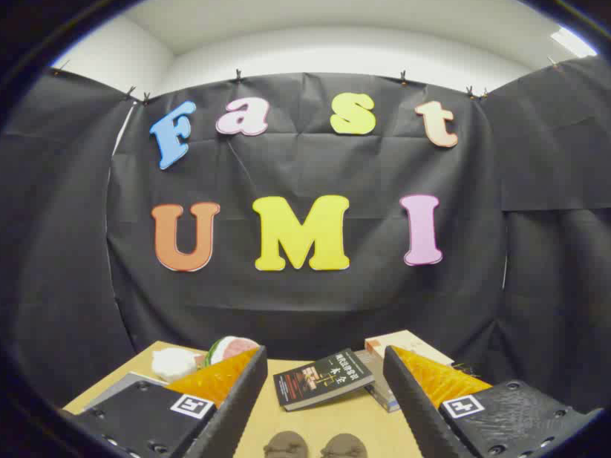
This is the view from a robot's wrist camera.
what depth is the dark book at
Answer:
50.2 centimeters.
